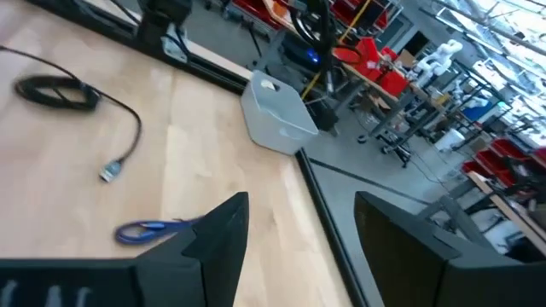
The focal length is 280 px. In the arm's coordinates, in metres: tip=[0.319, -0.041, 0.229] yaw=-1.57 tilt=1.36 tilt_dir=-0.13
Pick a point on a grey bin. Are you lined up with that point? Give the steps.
Grey bin: pixel (281, 126)
Spot straight below the gripper: below the picture
Offset right in the picture ~ 0.104 m
Offset up in the picture ~ 0.405 m
Picture right, in the arm's axes = (cos(yaw), sin(yaw)) = (cos(-1.57), sin(-1.57)) = (0.001, -1.000)
Picture up, in the arm's axes = (-sin(yaw), cos(yaw)) = (1.000, 0.001)
Move = offset right * picture right + offset up * picture up = 0.104 * (0.001, -1.000) + 0.405 * (1.000, 0.001) = (0.405, -0.104) m
Goal = tip + move = (0.319, -0.041) + (0.405, -0.104) = (0.724, -0.145) m
Length of the move = sqrt(0.405**2 + (-0.104)**2) = 0.418 m
Lined up (within 0.02 m)? 0.418 >= 0.02, so no
